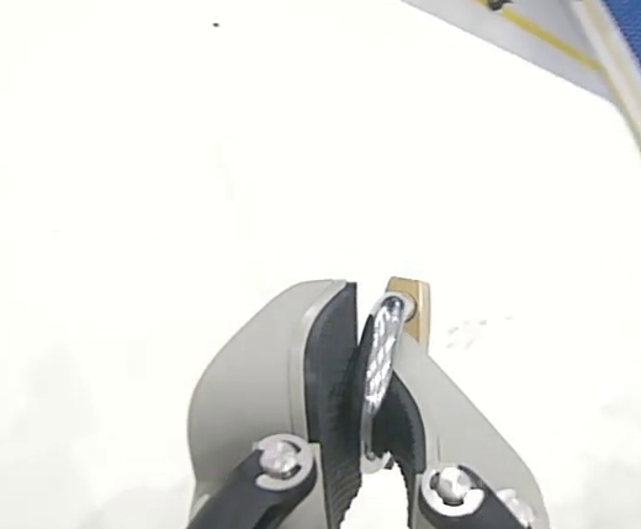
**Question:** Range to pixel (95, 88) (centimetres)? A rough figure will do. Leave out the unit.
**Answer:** 27

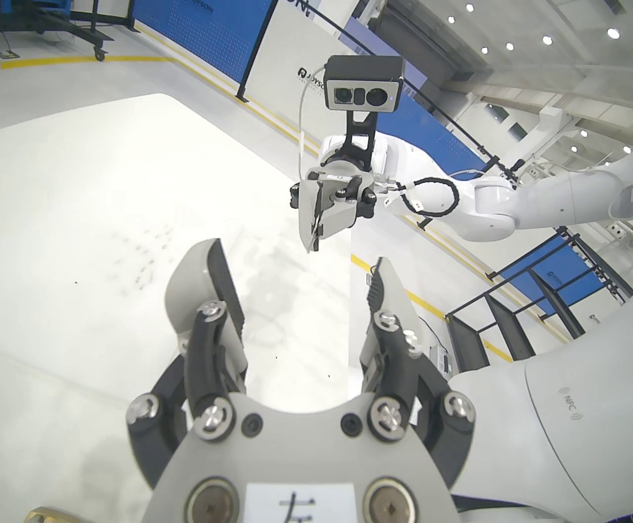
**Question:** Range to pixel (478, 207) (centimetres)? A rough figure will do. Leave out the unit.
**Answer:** 40

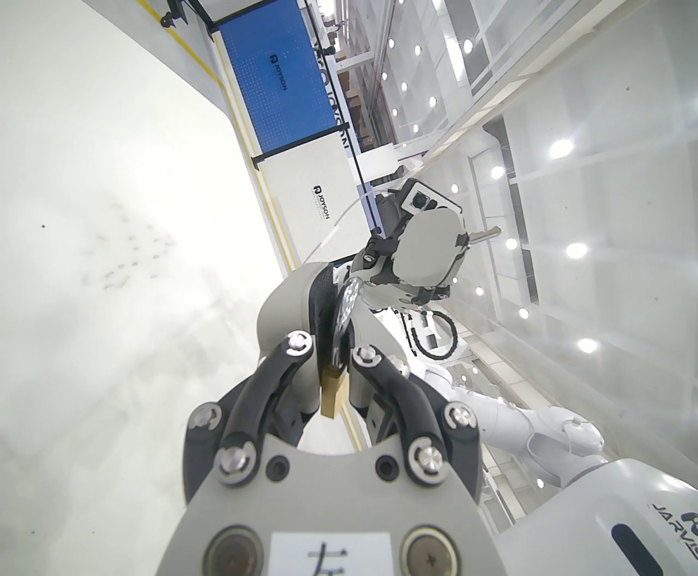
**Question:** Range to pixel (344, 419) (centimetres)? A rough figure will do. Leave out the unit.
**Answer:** 343

